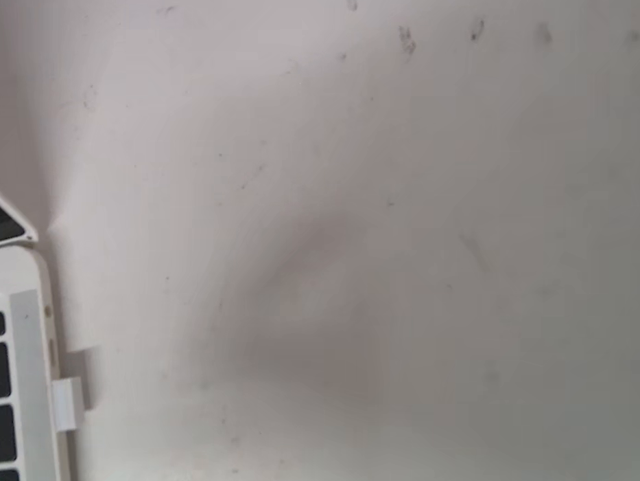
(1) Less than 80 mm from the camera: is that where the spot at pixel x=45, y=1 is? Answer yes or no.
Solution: No
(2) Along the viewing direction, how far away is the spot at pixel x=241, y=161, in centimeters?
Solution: The camera is 14.2 cm from the spot at pixel x=241, y=161.
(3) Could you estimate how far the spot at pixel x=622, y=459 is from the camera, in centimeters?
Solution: Roughly 12.5 cm.
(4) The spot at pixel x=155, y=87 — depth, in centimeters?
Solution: Its depth is about 14.7 cm.
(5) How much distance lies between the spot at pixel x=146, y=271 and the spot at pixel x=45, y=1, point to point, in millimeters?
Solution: Looks like 100 mm.
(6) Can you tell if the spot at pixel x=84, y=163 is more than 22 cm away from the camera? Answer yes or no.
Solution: No
